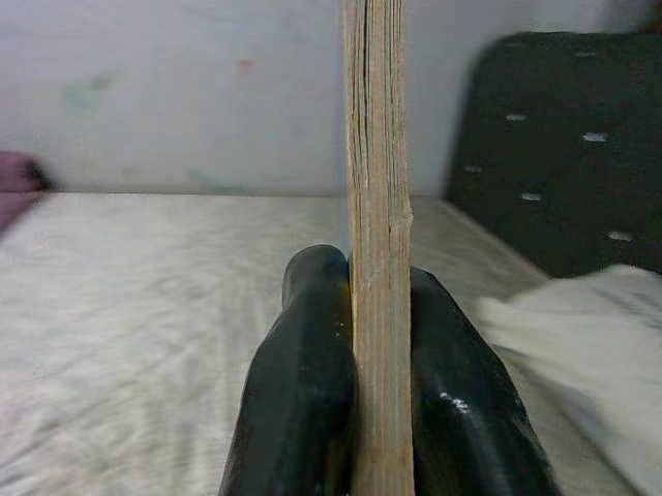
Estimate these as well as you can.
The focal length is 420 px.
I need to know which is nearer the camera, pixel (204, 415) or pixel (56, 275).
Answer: Pixel (204, 415)
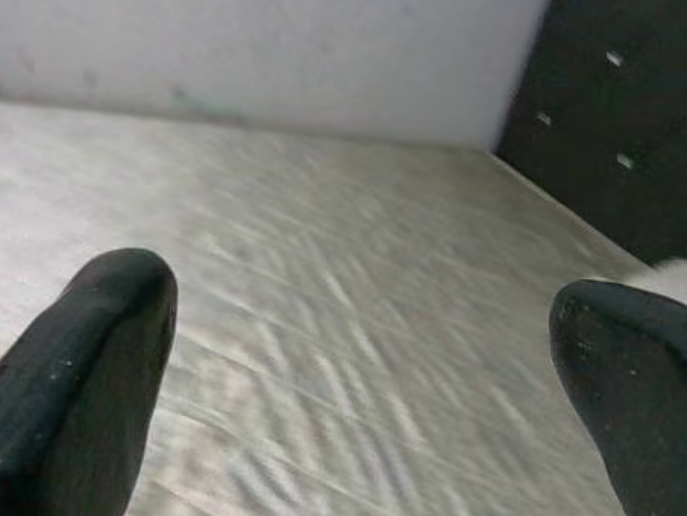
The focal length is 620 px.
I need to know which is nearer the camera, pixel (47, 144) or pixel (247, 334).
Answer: Pixel (247, 334)
